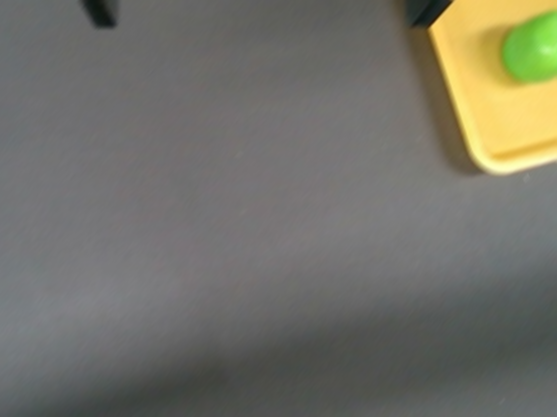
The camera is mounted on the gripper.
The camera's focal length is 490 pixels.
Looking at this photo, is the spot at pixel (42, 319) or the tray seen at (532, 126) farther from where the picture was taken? The tray seen at (532, 126)
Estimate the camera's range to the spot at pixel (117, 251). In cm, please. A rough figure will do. 51cm
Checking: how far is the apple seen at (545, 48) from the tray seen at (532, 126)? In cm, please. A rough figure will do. 10cm
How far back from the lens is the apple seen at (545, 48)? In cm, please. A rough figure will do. 52cm
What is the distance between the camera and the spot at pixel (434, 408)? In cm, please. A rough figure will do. 55cm
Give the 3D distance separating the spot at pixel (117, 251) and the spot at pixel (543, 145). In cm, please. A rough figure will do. 49cm
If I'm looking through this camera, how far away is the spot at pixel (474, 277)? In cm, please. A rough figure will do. 57cm
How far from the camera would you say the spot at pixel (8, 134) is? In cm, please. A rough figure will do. 51cm
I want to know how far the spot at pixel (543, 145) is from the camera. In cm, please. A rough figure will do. 57cm
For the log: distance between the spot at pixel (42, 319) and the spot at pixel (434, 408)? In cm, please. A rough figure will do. 43cm
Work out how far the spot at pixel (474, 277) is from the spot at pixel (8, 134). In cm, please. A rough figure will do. 54cm
